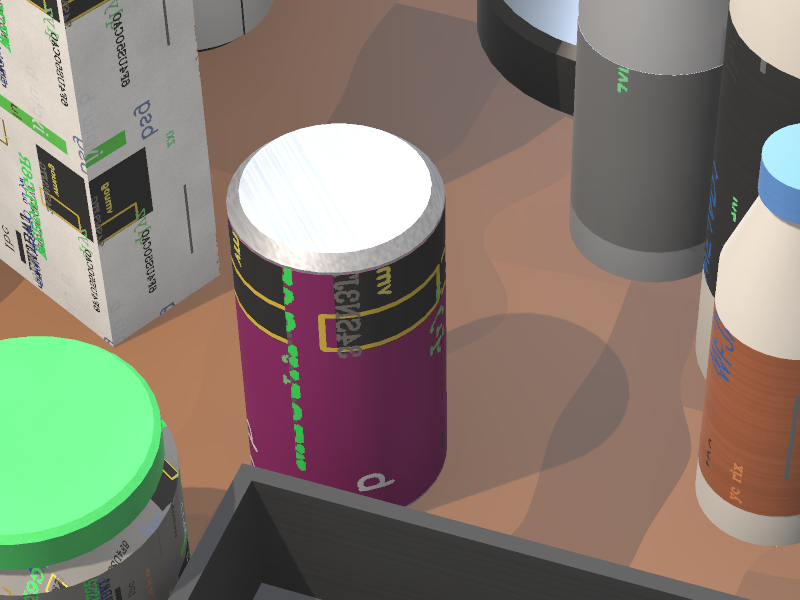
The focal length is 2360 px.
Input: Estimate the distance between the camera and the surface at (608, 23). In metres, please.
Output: 0.778 meters, roughly.
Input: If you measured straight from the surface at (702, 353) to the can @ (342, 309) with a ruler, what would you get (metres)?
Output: About 0.168 meters.
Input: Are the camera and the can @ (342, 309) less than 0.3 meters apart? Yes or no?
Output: no
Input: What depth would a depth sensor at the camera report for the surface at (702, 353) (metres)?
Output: Depth: 0.813 meters.
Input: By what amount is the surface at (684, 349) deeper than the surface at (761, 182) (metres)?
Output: By about 0.146 meters.
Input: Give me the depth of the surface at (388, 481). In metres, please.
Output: About 0.758 meters from the camera.
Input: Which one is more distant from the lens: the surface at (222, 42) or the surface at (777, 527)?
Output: The surface at (222, 42) is deeper.
